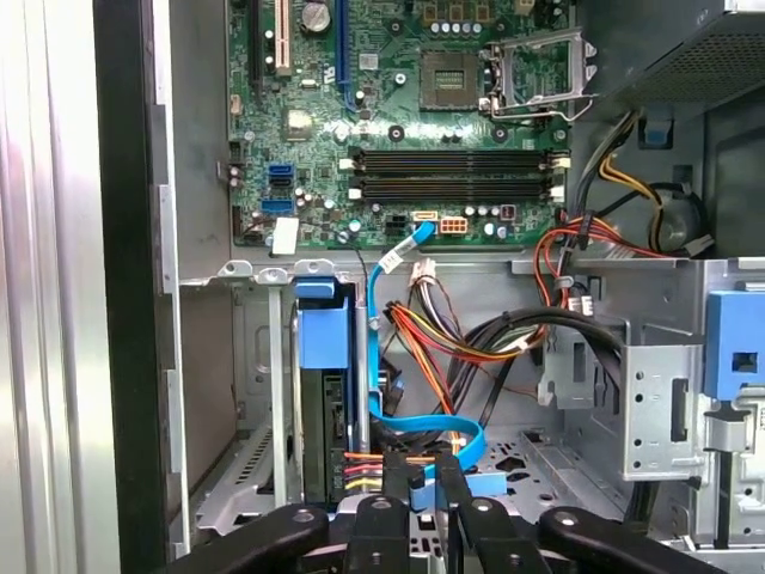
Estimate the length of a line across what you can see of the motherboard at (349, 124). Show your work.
True size ≈ 24.3 cm
Edges: (230, 124), (568, 124)
Size in pixels = 568 − 230 = 338 px
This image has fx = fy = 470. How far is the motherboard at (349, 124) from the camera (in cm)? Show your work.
Distance from the camera = focal length × true size / size in pixels = 470 × 24.3 / 338 = 33.8 cm
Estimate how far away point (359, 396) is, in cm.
21.8
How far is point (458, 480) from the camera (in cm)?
12.9
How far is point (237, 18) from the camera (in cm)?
33.2
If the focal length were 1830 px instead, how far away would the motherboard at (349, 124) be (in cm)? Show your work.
Distance from the camera = focal length × true size / size in pixels = 1830 × 24.3 / 338 = 131.6 cm
